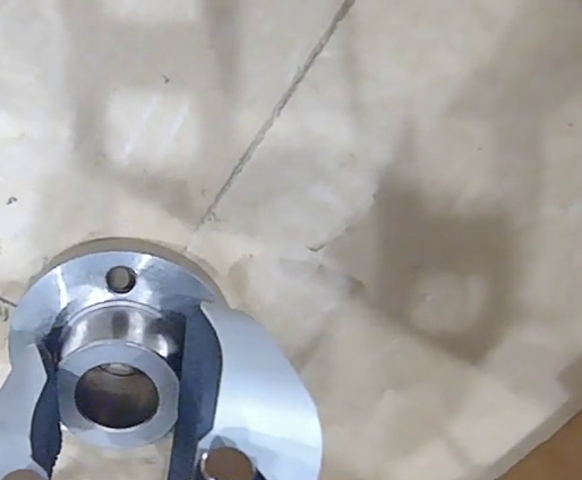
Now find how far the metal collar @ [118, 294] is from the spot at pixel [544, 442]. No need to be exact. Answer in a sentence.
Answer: In the real scene, the spot at pixel [544, 442] and the metal collar @ [118, 294] are separated by 12 centimetres, point to point.
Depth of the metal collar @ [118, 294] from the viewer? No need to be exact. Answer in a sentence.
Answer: The range from the camera to the metal collar @ [118, 294] is 12 centimetres.
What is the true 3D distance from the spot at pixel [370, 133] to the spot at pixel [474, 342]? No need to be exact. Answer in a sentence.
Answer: The estimated distance from the spot at pixel [474, 342] to the spot at pixel [370, 133] is 6 centimetres.
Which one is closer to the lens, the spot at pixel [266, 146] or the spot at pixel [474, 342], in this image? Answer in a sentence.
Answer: From the camera's viewpoint, the closer of the spot at pixel [266, 146] and the spot at pixel [474, 342] is the spot at pixel [266, 146].
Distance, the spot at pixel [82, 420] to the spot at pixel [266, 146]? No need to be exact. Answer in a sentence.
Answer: The real-world distance between the spot at pixel [82, 420] and the spot at pixel [266, 146] is approximately 7 centimetres.
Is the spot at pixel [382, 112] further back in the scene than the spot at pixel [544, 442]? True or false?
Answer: False.
